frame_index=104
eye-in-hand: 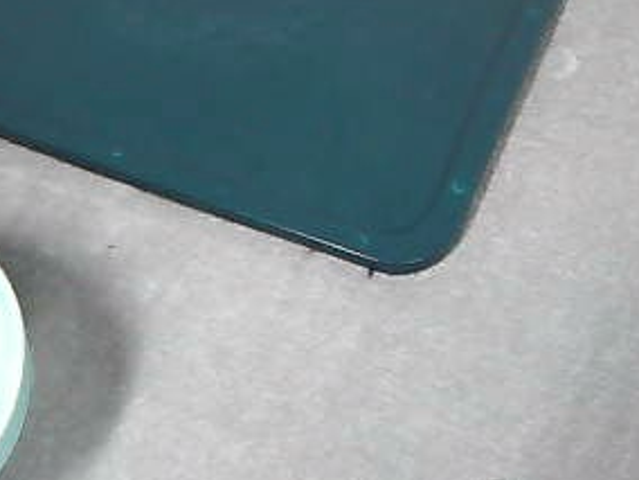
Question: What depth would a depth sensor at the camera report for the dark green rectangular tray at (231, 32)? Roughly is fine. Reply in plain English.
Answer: Maybe 439 millimetres.

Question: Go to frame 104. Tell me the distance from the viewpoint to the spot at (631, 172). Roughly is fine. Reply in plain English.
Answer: I'd estimate 404 millimetres.

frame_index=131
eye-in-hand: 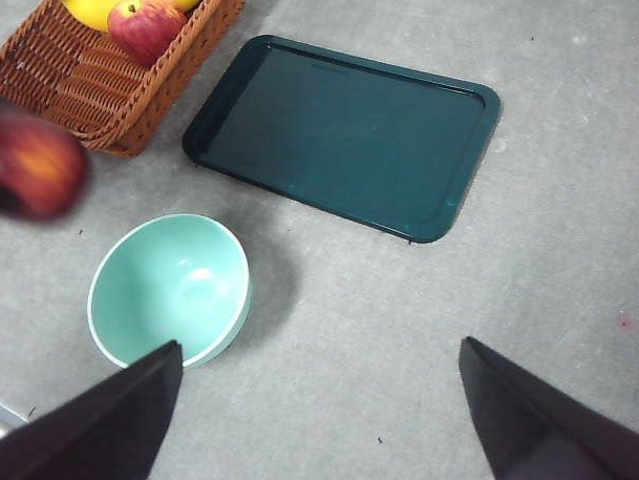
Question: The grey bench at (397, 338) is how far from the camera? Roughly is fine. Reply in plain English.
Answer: That's 354 millimetres.

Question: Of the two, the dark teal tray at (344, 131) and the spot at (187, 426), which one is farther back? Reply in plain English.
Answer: Farther: the dark teal tray at (344, 131)

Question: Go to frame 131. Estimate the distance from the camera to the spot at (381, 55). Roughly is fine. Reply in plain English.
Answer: The spot at (381, 55) sits about 473 millimetres away.

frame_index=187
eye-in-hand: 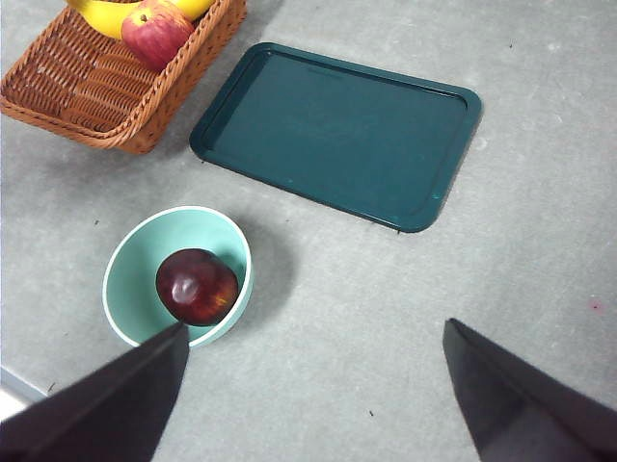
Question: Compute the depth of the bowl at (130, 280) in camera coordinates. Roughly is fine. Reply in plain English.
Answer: 362 millimetres or so.

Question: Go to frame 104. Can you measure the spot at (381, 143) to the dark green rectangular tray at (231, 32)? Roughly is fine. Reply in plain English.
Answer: Best guess: 86 millimetres.

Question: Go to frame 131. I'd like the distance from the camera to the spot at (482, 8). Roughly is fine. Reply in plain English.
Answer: Maybe 476 millimetres.

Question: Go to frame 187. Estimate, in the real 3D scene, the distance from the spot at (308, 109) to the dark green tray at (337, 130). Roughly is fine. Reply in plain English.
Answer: Estimated: 44 millimetres.

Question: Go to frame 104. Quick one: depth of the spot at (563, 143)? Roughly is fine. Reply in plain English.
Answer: It's about 411 millimetres away.

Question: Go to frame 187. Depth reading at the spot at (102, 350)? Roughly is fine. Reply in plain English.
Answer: Close to 385 millimetres.

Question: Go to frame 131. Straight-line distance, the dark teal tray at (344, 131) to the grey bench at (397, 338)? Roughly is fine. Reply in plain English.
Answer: It comes to 196 millimetres.

